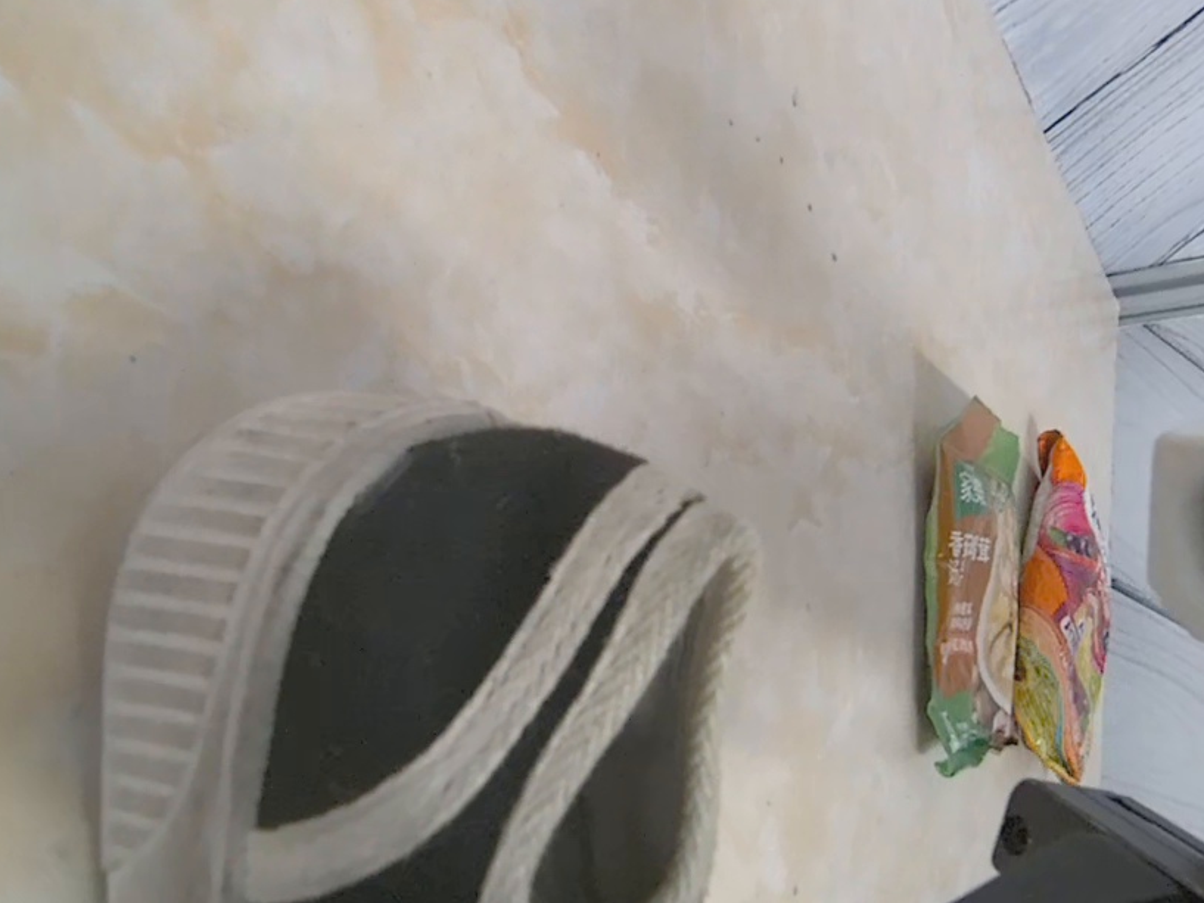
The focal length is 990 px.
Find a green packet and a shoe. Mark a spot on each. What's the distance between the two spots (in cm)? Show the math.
Green packet: pixel (971, 488), depth ≈ 42.8 cm
Shoe: pixel (401, 732), depth ≈ 11.9 cm
Offset in the image plane ≈ 21.3 cm
Depth offset = 42.8 - 11.9 = 30.9 cm
Straight-line distance = √(offset in the image plane² + depth offset²) = √(21.3² + 30.9²) = 37.5 cm
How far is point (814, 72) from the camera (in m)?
0.342
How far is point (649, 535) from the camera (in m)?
0.126
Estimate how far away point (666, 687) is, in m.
0.131
